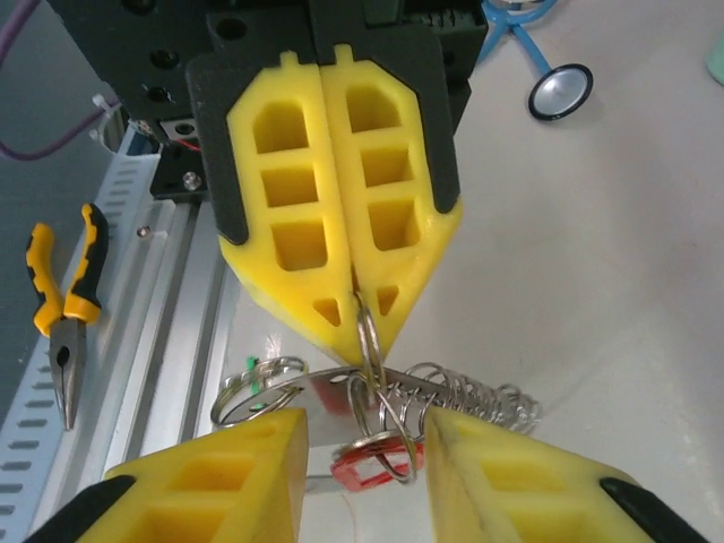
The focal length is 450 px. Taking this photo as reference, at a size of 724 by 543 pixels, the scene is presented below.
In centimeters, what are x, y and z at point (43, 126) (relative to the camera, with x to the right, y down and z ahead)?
(-28.5, -13.1, 39.7)

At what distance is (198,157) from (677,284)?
1.083 feet

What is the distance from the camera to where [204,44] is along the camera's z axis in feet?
0.327

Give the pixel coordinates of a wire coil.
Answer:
(464, 396)

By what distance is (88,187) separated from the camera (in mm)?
349

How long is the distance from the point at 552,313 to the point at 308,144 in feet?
0.676

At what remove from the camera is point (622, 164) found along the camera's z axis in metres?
0.300

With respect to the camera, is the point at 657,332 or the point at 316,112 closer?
the point at 316,112

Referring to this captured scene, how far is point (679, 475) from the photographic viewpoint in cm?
20.2

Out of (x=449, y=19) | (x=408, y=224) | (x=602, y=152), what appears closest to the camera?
(x=408, y=224)

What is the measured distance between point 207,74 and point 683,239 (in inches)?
11.29

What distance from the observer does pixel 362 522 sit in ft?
0.679

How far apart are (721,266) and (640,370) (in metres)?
0.086

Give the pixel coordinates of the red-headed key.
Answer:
(364,464)

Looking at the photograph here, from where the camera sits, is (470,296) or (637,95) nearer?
(470,296)

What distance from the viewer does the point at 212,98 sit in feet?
0.284

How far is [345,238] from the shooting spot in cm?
8.9

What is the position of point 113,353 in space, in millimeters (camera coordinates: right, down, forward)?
(-150, 50, 270)

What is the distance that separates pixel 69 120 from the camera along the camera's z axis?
15.70 inches
